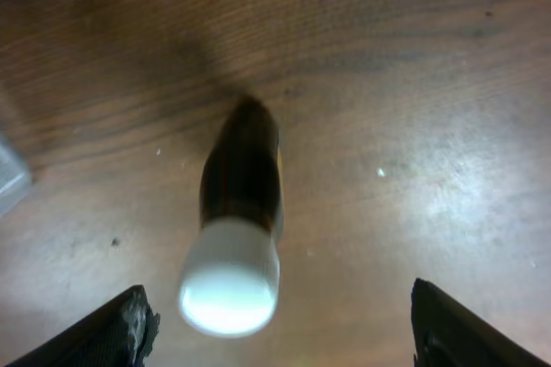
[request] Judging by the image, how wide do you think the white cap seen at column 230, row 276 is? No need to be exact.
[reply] About 0.03 m, judging by the image.
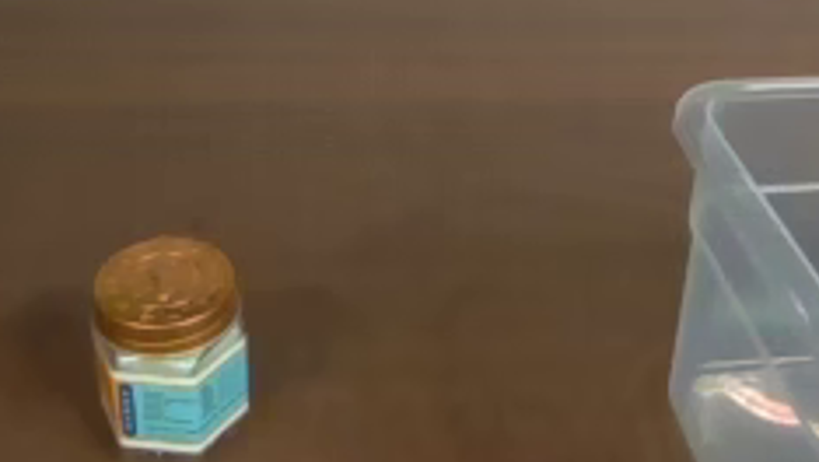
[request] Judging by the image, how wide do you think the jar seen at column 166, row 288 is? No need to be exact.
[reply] About 0.04 m, judging by the image.
